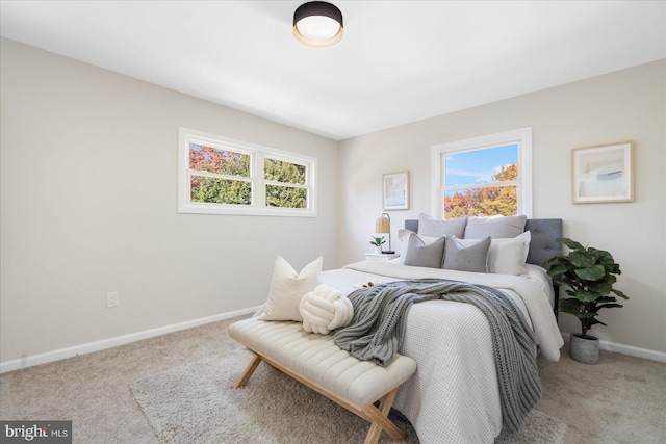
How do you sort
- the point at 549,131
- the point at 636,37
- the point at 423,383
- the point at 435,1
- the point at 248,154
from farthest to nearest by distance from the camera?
the point at 248,154
the point at 549,131
the point at 636,37
the point at 435,1
the point at 423,383

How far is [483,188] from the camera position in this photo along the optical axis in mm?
3350

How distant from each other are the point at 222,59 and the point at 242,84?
1.40 feet

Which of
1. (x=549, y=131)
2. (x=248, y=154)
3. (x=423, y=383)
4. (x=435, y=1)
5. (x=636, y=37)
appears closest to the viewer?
(x=423, y=383)

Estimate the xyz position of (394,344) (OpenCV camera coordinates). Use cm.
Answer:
(30, 59, 142)

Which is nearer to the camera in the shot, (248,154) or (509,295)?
(509,295)

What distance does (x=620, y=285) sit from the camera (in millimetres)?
2527

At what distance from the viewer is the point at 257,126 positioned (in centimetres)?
367

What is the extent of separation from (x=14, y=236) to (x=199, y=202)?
1.41 metres

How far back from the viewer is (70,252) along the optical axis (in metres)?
2.38

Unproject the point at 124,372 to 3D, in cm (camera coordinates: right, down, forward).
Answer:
(-149, 108, 211)

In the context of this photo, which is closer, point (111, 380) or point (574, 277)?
point (111, 380)

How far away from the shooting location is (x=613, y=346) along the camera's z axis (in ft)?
8.33

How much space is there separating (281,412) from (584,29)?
123 inches

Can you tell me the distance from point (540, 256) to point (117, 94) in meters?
4.12

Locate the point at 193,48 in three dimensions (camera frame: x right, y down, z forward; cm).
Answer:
(-107, -132, 225)

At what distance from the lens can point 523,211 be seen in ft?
9.88

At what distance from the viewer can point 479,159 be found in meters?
3.39

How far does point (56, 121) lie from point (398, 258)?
10.8 feet

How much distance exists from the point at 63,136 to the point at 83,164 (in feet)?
0.78

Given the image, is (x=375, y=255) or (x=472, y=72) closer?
(x=472, y=72)

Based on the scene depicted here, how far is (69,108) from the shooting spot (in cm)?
238

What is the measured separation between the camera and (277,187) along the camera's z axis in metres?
3.96
